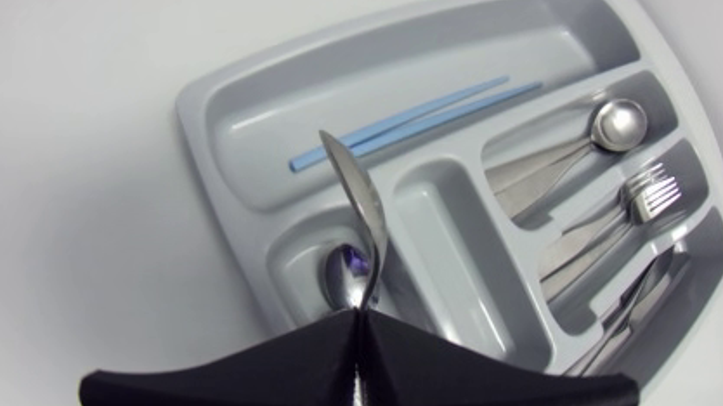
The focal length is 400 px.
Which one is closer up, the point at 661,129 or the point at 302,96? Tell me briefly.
That's the point at 302,96.
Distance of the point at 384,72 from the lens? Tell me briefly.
I'd estimate 9.8 in.
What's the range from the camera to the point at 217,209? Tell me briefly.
That's 6.8 in.
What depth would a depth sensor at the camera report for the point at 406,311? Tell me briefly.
Roughly 7.6 in.
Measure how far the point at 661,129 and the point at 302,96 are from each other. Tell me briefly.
Around 11.6 in, point to point.
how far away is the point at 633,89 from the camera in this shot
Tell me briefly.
It's 10.8 in away.
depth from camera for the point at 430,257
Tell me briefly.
Depth: 8.3 in.
